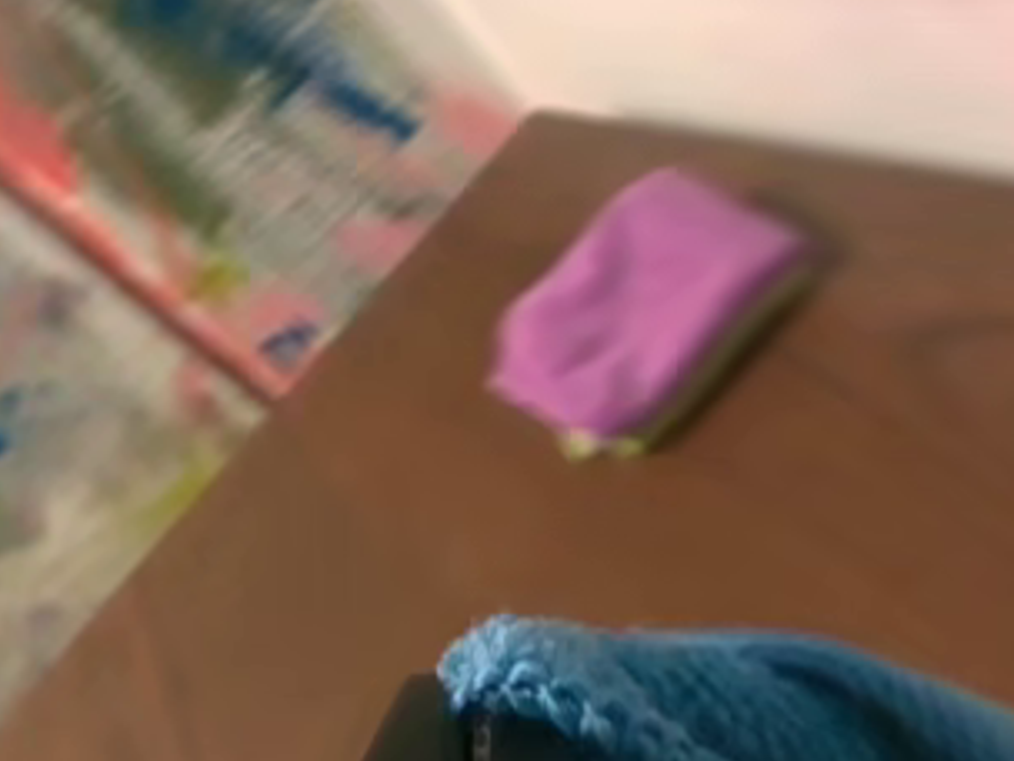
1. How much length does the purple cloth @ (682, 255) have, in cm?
Maybe 16.6 cm.
